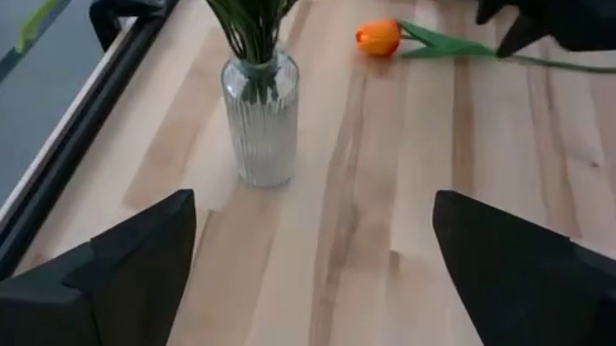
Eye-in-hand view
Input: How wide is the orange tulip at (x=378, y=37) where the fingers would close on it? Answer in m.
Output: about 0.044 m
Input: How far into the scene is the orange tulip at (x=378, y=37), counting from the camera? Answer in m.
Output: about 0.404 m
